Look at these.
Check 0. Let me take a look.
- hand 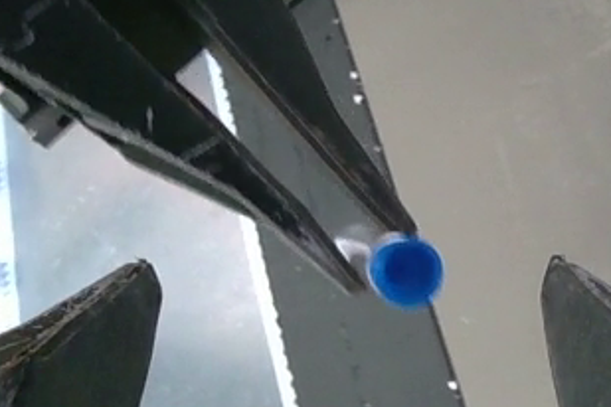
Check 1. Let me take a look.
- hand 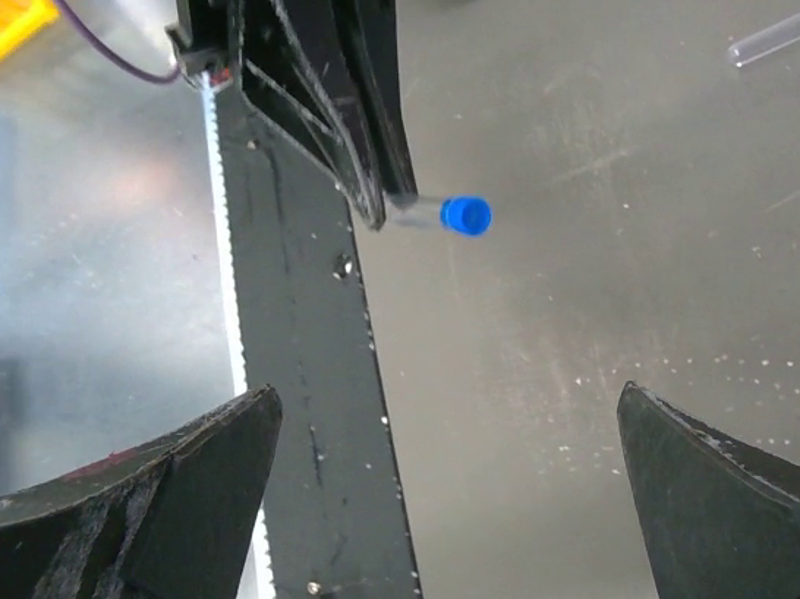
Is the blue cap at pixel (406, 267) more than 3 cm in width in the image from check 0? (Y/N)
N
